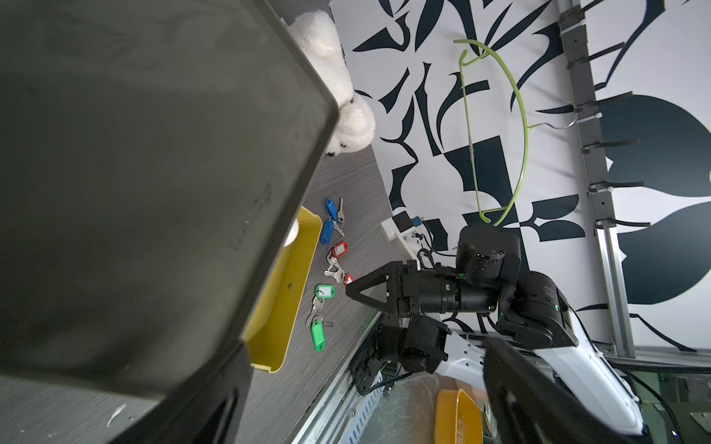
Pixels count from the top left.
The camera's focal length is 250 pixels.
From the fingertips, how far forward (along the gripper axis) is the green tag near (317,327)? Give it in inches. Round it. 9 inches
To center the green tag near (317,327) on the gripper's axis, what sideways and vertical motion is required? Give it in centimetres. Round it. left: 8 centimetres / down: 27 centimetres
